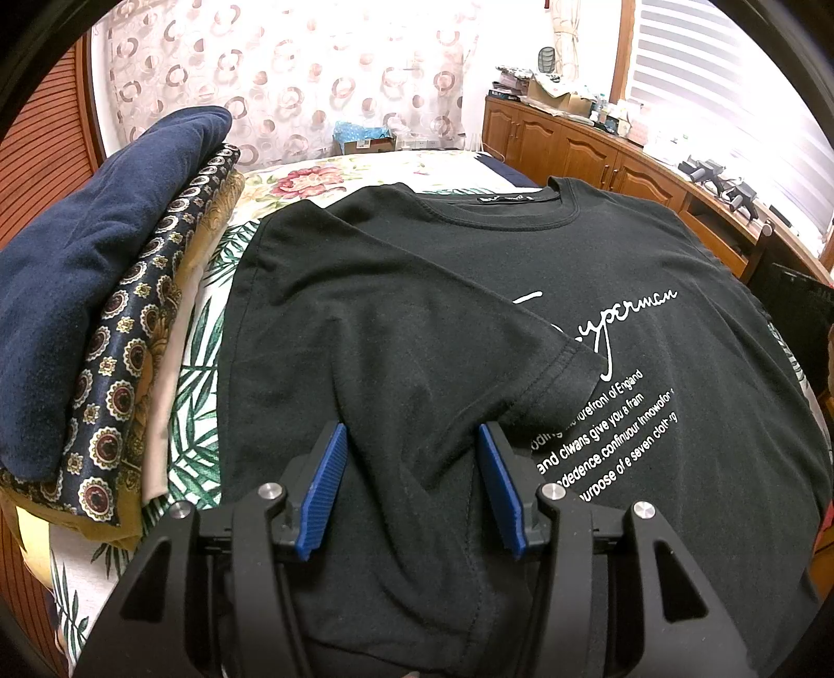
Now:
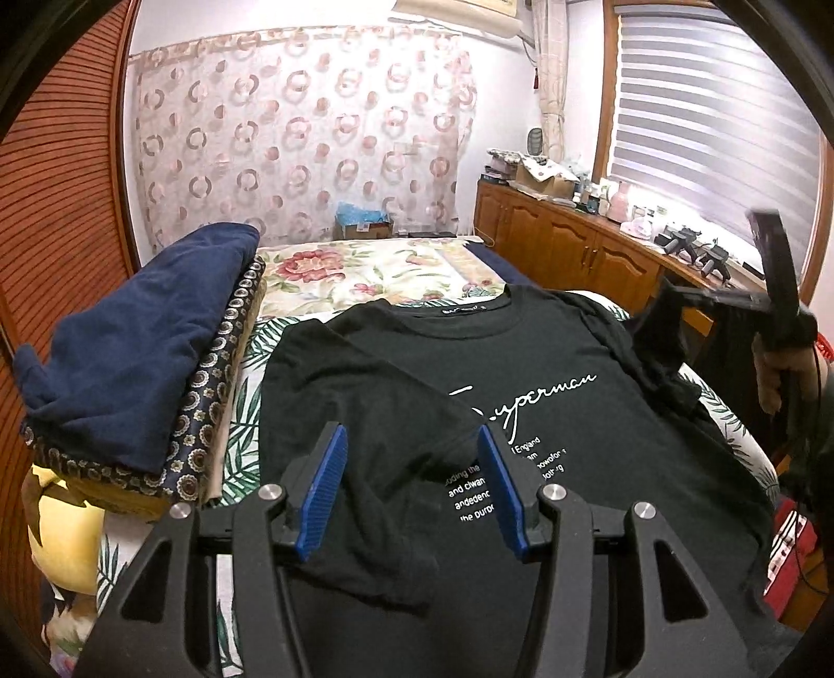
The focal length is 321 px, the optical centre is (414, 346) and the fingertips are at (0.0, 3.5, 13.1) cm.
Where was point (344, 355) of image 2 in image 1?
[350, 248]
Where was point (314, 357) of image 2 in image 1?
[304, 255]
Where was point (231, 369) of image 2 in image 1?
[171, 284]
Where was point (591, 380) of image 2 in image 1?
[674, 297]
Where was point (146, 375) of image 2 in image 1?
[24, 311]
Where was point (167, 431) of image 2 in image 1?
[57, 403]
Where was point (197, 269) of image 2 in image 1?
[133, 154]
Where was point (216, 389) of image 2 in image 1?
[139, 316]
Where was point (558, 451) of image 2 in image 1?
[667, 392]
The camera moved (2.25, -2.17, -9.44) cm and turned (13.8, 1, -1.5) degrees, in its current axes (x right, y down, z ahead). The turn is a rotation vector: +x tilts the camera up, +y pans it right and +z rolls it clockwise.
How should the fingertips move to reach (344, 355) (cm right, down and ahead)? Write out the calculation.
In image 1: (350, 248)
Lens distortion: too large to triangulate
Estimated depth ≈ 28.4 cm
Right of the camera = (x - centre x) · depth / focal length = (344 - 414) · 28.4 / 321 = -6.2 cm
Down from the camera = (y - centre y) · depth / focal length = (355 - 346) · 28.4 / 321 = 0.8 cm
From the fingertips = (right, down, depth) - fingertips = (-6.2, 0.8, 28.4) - (0.0, 3.5, 13.1) = (-6.2, -2.7, 15.3) cm
Between the fingers? no
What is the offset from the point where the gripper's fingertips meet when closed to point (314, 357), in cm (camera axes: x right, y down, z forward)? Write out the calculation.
In image 1: (304, 255)
Lens distortion: too large to triangulate
Estimated depth ≈ 27.4 cm
Right of the camera ≈ -8.9 cm
Down from the camera ≈ 1.0 cm
From the fingertips = (right, down, depth) - fingertips = (-8.9, 1.0, 27.4) - (0.0, 3.5, 13.1) = (-8.9, -2.5, 14.3) cm
Between the fingers? no
